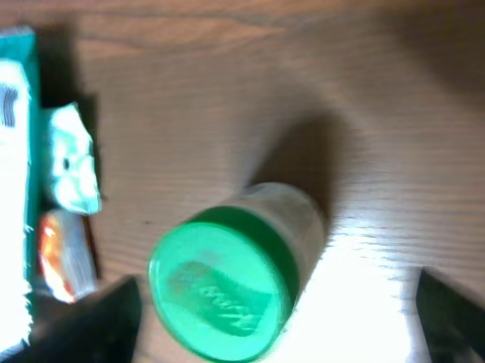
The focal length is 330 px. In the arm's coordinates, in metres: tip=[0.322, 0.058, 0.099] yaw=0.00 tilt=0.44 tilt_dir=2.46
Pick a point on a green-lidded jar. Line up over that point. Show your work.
Green-lidded jar: at (232, 261)
Where the gripper would land: (335, 211)
Error right in the image ≈ -0.025 m
Error up in the image ≈ -0.002 m
Image right, in the arm's axes = (cos(yaw), sin(yaw)) = (cos(0.00), sin(0.00)) = (1.000, 0.000)
Image up, in the arm's axes = (-sin(yaw), cos(yaw)) = (0.000, 1.000)
Move = error right · image right + error up · image up = -0.025 · (1.000, 0.000) + (-0.002) · (0.000, 1.000) = (-0.025, -0.002) m
New position = tip + move = (0.322, 0.058) + (-0.025, -0.002) = (0.297, 0.056) m
Length of the move = √((-0.025)² + (-0.002)²) = 0.025 m
Lined up already (within 0.02 m)? 0.025 ≥ 0.02, so no
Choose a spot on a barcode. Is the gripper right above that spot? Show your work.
Barcode: at (2, 95)
Where the gripper would land: (335, 211)
Error right in the image ≈ -0.223 m
Error up in the image ≈ 0.071 m
Image right, in the arm's axes = (cos(yaw), sin(yaw)) = (cos(0.00), sin(0.00)) = (1.000, 0.000)
Image up, in the arm's axes = (-sin(yaw), cos(yaw)) = (0.000, 1.000)
Move = error right · image right + error up · image up = -0.223 · (1.000, 0.000) + 0.071 · (0.000, 1.000) = (-0.223, 0.071) m
New position = tip + move = (0.322, 0.058) + (-0.223, 0.071) = (0.099, 0.129) m
Length of the move = √((-0.223)² + 0.071²) = 0.234 m
Lined up (within 0.02 m)? 0.234 ≥ 0.02, so no
